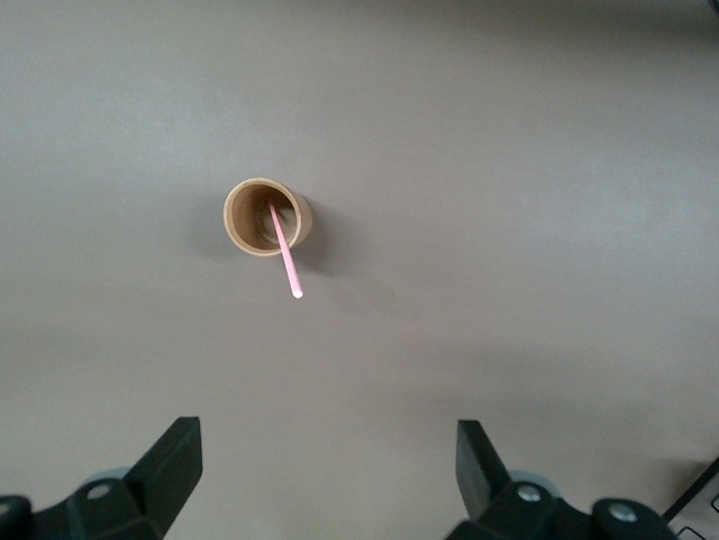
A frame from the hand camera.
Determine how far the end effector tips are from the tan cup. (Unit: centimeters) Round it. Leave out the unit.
41

